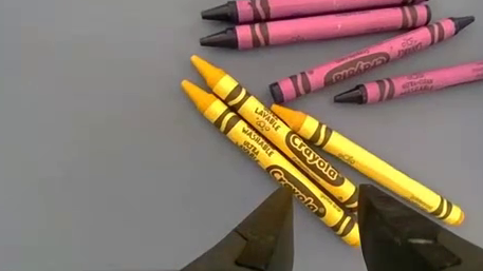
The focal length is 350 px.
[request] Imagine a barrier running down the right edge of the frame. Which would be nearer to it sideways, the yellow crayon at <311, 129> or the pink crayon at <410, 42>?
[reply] The pink crayon
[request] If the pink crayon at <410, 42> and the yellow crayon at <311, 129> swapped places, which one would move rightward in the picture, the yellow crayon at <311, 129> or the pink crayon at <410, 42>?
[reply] The yellow crayon
